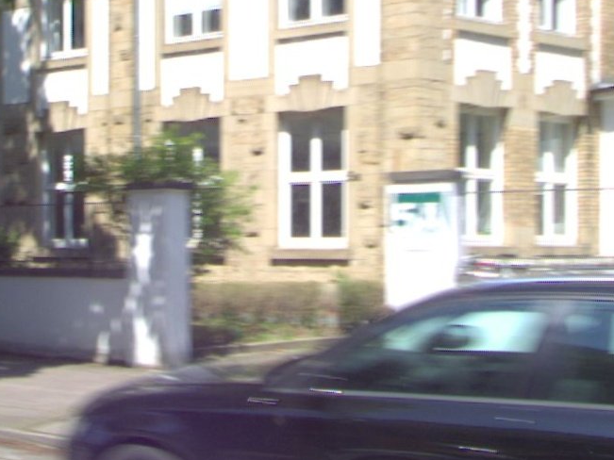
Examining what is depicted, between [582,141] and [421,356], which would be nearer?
[421,356]

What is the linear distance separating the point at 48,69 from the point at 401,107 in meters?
7.59

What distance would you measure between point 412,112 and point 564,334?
457 inches

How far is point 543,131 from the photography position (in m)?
18.8

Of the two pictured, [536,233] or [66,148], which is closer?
[536,233]

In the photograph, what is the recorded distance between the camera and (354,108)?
15.5 m

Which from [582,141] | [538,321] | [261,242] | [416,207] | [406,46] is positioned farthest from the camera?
[582,141]

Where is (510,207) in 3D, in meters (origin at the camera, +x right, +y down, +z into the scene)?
(3.44, -0.36, 16.43)

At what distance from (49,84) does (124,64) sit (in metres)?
2.02

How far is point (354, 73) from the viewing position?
15.5m

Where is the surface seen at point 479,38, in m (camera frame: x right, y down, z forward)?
(2.84, -3.10, 16.02)

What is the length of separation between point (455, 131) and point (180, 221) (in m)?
6.94

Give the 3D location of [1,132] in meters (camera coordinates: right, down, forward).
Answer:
(-6.43, -1.99, 18.92)

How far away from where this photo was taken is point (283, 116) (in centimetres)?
1630

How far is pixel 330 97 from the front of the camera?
15704 millimetres

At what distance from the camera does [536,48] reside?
1674 centimetres

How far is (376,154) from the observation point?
15338 mm

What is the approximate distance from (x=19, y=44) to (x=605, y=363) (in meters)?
16.6

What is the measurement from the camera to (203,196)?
1074 centimetres

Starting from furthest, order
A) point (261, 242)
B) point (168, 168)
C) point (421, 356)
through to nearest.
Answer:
point (261, 242), point (168, 168), point (421, 356)

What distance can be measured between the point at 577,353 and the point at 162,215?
6.66m

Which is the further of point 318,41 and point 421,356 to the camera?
point 318,41

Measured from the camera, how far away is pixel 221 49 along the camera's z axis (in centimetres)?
1667
